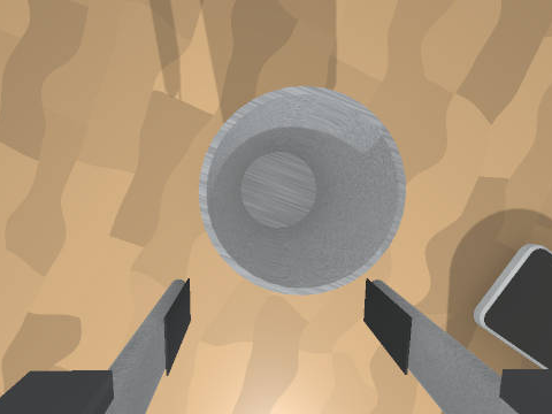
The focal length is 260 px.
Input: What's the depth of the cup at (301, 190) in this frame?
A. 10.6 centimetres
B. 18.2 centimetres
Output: B
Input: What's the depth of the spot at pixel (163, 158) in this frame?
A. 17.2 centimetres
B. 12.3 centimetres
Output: A
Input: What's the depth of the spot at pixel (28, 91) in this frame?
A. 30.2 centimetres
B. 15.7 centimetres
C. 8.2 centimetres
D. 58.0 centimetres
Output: B
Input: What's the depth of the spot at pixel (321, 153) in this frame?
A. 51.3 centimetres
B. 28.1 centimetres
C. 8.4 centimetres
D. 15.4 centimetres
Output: D
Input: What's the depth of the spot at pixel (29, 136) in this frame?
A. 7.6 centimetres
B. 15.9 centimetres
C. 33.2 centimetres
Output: B
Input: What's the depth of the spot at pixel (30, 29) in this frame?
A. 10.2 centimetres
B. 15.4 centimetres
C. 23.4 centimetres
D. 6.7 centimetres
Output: B
